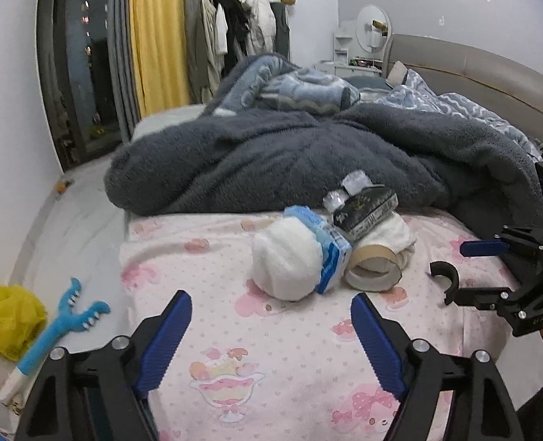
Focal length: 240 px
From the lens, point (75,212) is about 1.199 m away.
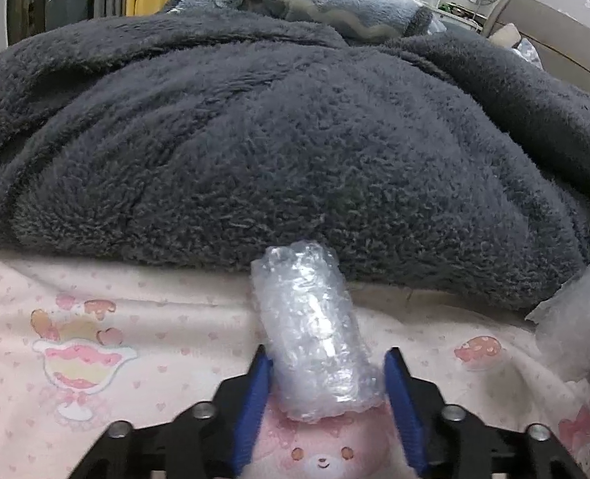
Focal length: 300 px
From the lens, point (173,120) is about 0.119 m away.
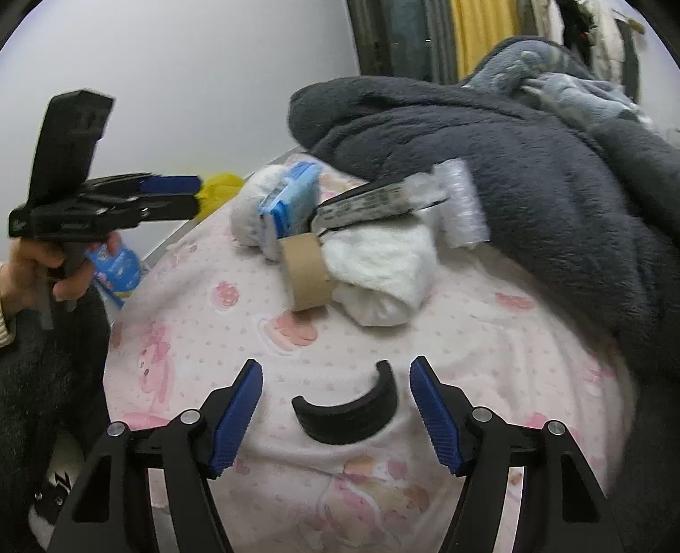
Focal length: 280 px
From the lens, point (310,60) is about 1.433 m away.
